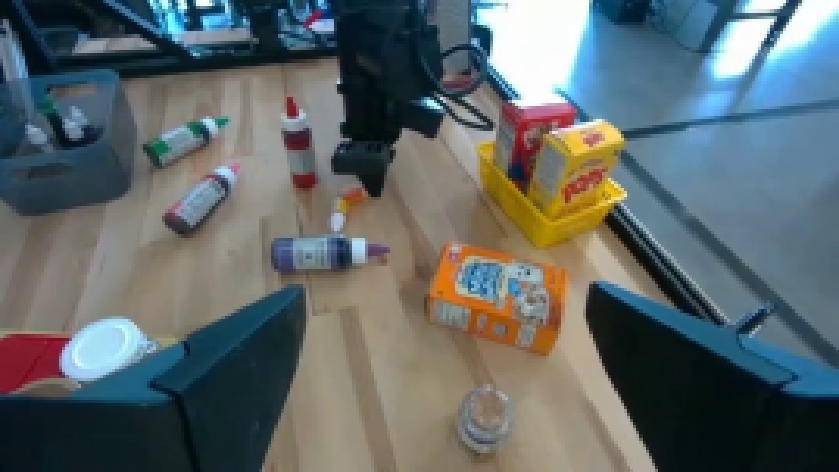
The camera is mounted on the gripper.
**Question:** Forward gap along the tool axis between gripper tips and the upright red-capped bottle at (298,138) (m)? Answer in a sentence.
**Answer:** Measured along the approach axis, the fingertips are short of the upright red-capped bottle at (298,138) by 0.409 metres.

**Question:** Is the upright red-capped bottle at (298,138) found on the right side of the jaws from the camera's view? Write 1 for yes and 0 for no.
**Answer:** 0

